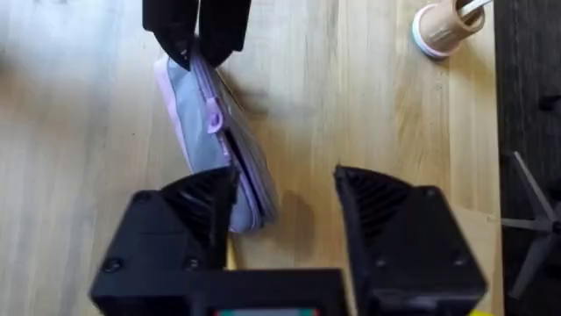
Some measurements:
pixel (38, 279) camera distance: 33 cm.
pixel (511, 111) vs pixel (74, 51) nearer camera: Pixel (74, 51).
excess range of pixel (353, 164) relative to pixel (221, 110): 15 cm.
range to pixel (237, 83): 41 cm.
